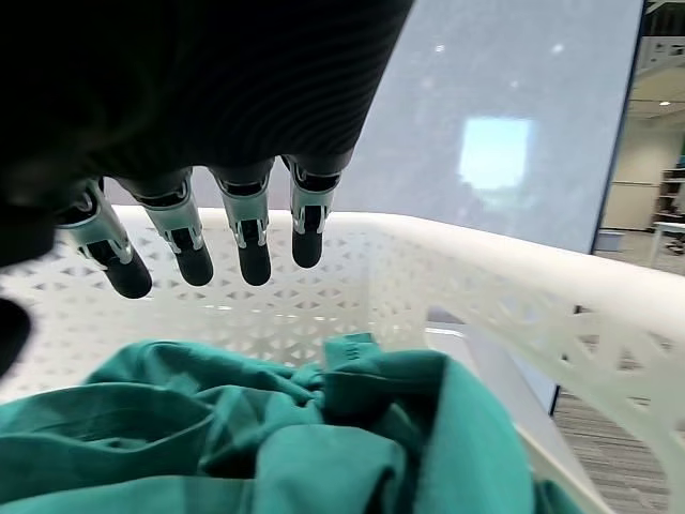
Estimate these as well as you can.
**How far away does the point at column 386, row 361 sit from the point where this was shot? A rough figure will do.**
I'd say 13 centimetres.

**How far does the point at column 216, row 358 lie from the point of view of this shot? A rough figure will do.**
18 centimetres.

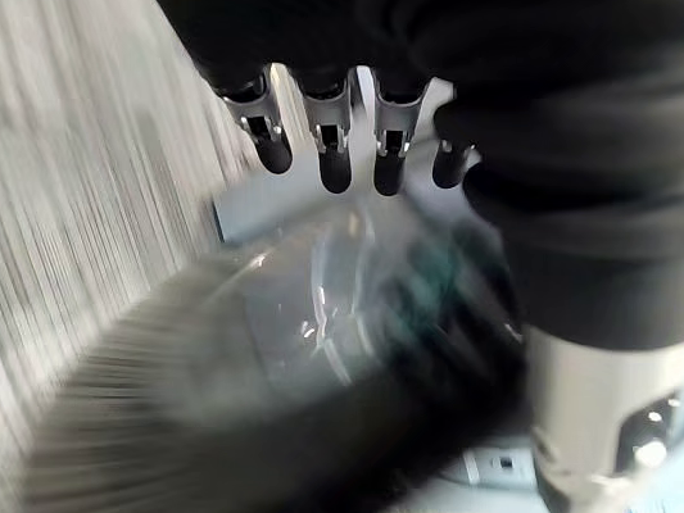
**How far away does the point at column 580, row 325 sit from the point where this was shot? A rough figure will do.**
I'd say 6 centimetres.

**How far does the point at column 321, row 17 lie from the point of view of this shot? A rough figure will do.**
6 centimetres.

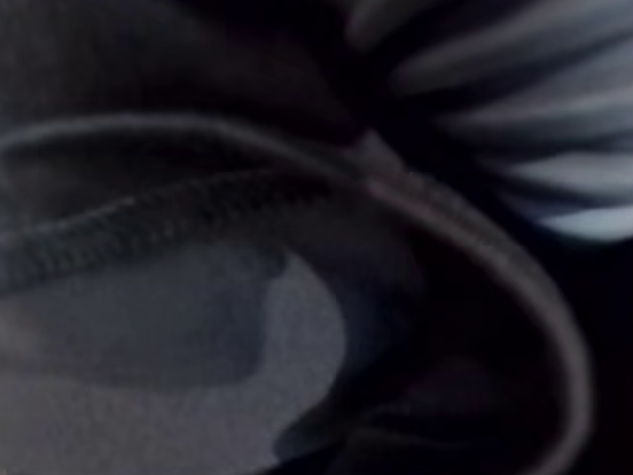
**How far away does the point at column 559, row 473 sit from the point where this was shot? A rough figure will do.**
I'd say 6 centimetres.

**How far does the point at column 297, row 173 lie from the point of view of this shot? A rough figure will do.**
7 centimetres.

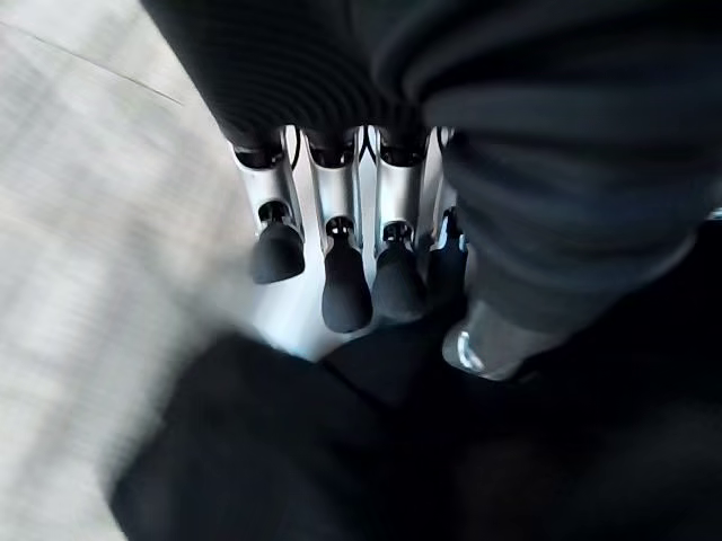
**How far away does the point at column 280, row 267 sit from the point where this was shot? A rough figure will do.**
I'd say 11 centimetres.

**How far does the point at column 223, row 326 lie from the point of view of this shot? A rough figure will do.**
17 centimetres.

